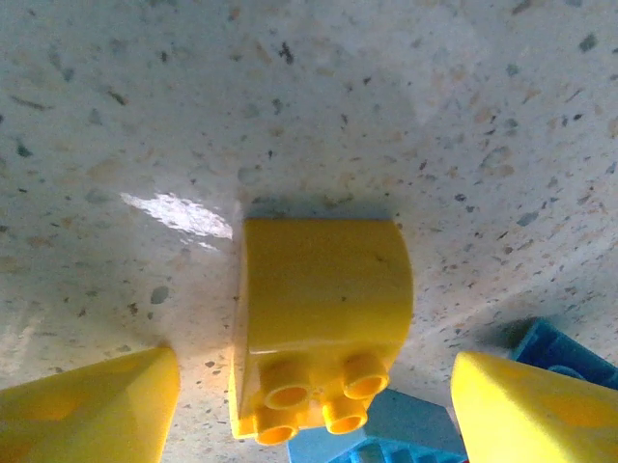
Operator: How far does the blue brick located at (406, 429) sit from the table located at (290, 96), in inches? A rough figure will do.
Robot: 4 inches
Operator: what is distance of the table located at (290, 96) to the camera
(Unit: inches) A rough figure will do.
Robot: 2 inches
Operator: which one is more distant the blue brick located at (406, 429) or point (609, 156)
Robot: the blue brick located at (406, 429)
Operator: Camera distance of point (352, 322), in inches? A rough figure will do.
Robot: 3 inches
Operator: Work out whether point (558, 231) or point (564, 26) is the more distant one.
Robot: point (558, 231)
Operator: What depth would a depth sensor at the camera report for point (366, 238), in inches? A rough figure will do.
Robot: 3 inches
Operator: Find the distance between point (225, 234) and the camera. (Unit: inches) A rough figure will do.
Robot: 3 inches
